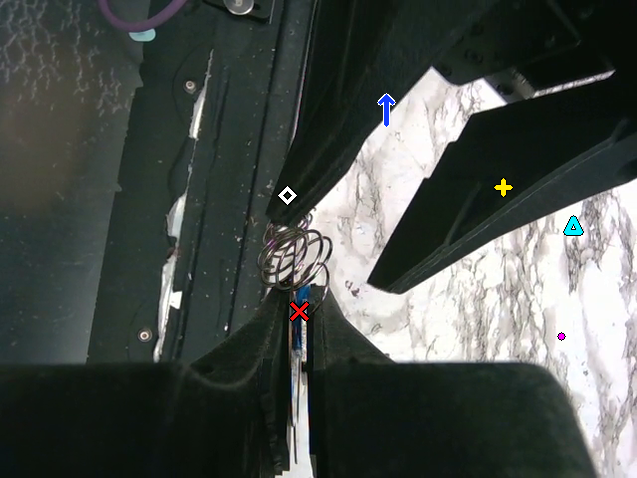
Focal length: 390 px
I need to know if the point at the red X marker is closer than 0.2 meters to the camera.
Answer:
Yes
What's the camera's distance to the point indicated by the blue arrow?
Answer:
0.090 meters
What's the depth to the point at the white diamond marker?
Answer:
0.109 meters
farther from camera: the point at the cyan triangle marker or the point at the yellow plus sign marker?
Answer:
The point at the cyan triangle marker
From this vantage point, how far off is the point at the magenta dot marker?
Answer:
0.481 meters
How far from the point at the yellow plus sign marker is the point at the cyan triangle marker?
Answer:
0.461 meters
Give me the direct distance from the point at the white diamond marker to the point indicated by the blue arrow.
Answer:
0.037 meters
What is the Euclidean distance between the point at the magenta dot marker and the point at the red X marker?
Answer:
0.483 meters
